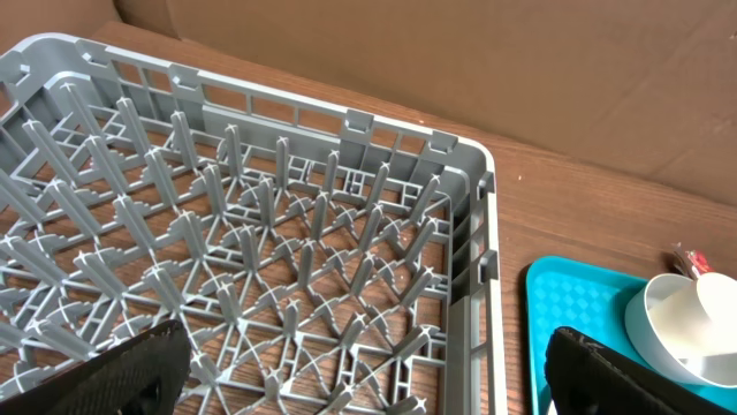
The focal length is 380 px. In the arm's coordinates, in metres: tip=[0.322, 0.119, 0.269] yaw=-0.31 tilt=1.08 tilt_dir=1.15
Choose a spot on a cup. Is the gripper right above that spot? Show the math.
Cup: at (692, 317)
Going straight down, the gripper lands: below the picture
Error right in the picture ≈ 0.371 m
Error up in the picture ≈ 0.099 m
Picture right, in the arm's axes = (cos(yaw), sin(yaw)) = (cos(-0.31), sin(-0.31)) = (0.952, -0.305)
Picture up, in the arm's axes = (-sin(yaw), cos(yaw)) = (0.305, 0.952)
Move = error right * picture right + error up * picture up = 0.371 * (0.952, -0.305) + 0.099 * (0.305, 0.952) = (0.383, -0.019) m
Goal = tip + move = (0.322, 0.119) + (0.383, -0.019) = (0.705, 0.100) m
Distance to move = sqrt(0.383^2 + (-0.019)^2) = 0.383 m
Lined up (within 0.02 m)? 0.383 >= 0.02, so no
